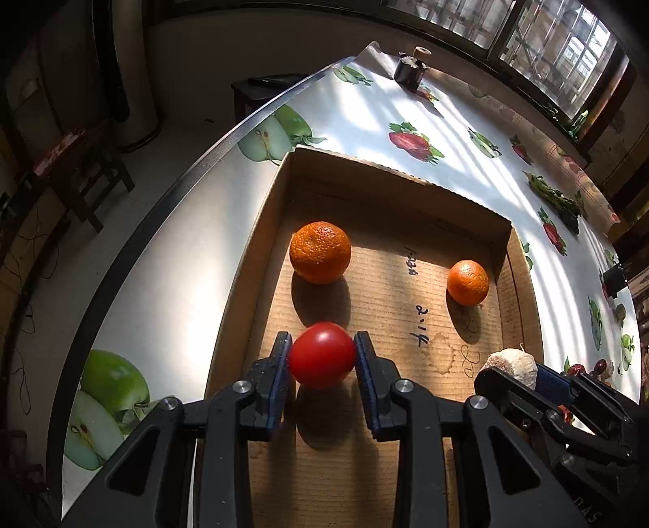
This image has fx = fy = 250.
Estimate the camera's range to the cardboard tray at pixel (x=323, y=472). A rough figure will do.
4 in.
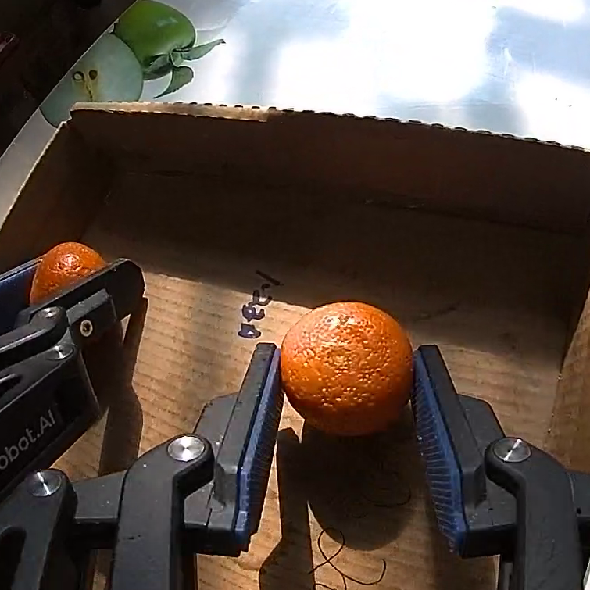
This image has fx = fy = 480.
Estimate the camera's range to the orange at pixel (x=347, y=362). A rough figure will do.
4 in.
